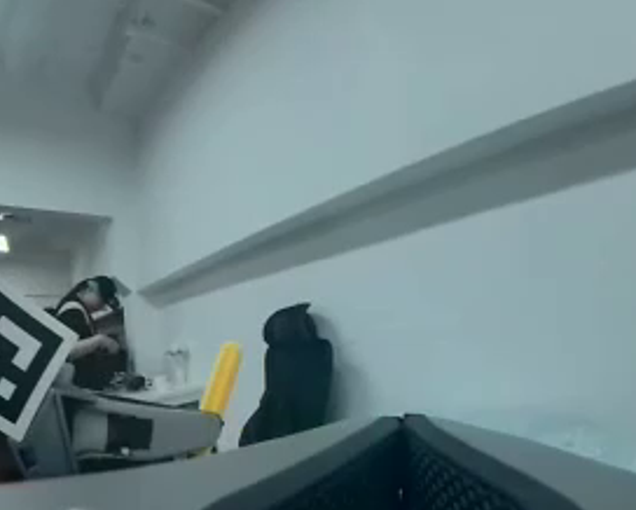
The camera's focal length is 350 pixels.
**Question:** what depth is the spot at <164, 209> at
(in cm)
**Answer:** 252.8 cm.

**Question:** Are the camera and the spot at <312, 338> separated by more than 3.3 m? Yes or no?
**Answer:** No.

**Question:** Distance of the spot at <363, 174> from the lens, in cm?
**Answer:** 112.4 cm.

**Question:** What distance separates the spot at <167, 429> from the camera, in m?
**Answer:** 0.225 m.

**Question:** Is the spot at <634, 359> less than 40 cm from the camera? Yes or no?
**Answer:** No.

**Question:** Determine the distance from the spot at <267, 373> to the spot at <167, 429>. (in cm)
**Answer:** 136.7 cm.

